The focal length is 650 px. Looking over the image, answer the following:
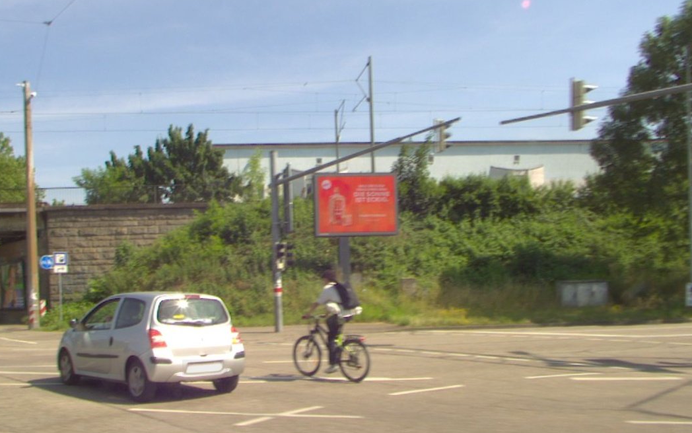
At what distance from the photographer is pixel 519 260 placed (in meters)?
32.8

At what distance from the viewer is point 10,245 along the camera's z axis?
37.0 m

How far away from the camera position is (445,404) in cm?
841

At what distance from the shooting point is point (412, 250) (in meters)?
32.7

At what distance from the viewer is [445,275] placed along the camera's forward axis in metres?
31.1

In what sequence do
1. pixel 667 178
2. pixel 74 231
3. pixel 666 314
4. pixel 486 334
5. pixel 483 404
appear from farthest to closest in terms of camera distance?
pixel 74 231 > pixel 667 178 > pixel 666 314 > pixel 486 334 > pixel 483 404

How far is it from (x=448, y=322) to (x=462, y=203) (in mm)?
13889

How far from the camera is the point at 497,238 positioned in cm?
3473

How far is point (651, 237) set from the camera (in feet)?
107

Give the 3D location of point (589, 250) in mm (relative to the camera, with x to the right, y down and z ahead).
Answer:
(12419, 1784, 34835)

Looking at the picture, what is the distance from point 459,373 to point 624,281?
21759 mm

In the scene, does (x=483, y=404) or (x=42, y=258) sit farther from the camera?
(x=42, y=258)

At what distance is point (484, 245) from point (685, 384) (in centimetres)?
2369

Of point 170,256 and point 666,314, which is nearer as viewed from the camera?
point 666,314

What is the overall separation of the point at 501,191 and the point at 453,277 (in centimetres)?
900

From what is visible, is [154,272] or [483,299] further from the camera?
[154,272]

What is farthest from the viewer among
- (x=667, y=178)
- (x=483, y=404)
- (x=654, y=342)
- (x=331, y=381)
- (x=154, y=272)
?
(x=154, y=272)

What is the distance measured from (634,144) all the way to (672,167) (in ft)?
5.95

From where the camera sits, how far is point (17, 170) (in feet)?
230

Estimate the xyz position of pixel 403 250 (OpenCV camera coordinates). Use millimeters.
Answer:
(2812, 1662, 32746)

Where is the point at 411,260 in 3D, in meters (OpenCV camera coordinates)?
(3.15, 2.13, 32.25)

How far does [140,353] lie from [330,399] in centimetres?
263

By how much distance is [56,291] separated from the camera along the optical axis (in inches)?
1352
